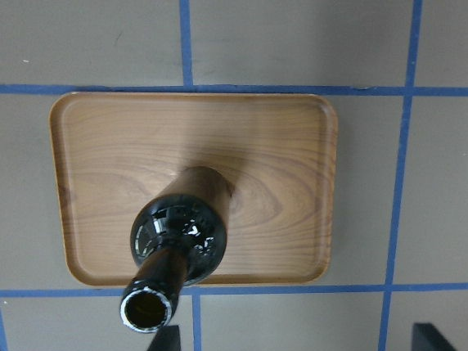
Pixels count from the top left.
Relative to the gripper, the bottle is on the left.
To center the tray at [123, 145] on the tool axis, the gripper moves 16.9 cm to the left and 8.8 cm up.
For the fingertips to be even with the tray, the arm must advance 27.0 cm.
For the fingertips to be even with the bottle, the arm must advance 11.1 cm.
